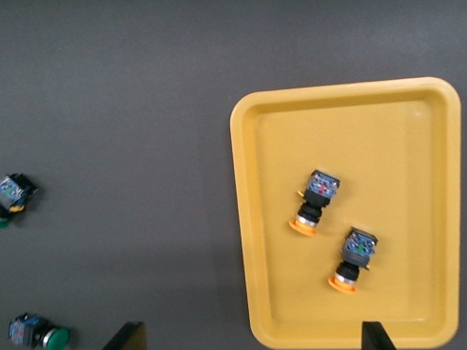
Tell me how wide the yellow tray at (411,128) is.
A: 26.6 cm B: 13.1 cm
A

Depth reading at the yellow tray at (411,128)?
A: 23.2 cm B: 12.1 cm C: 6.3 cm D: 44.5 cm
D

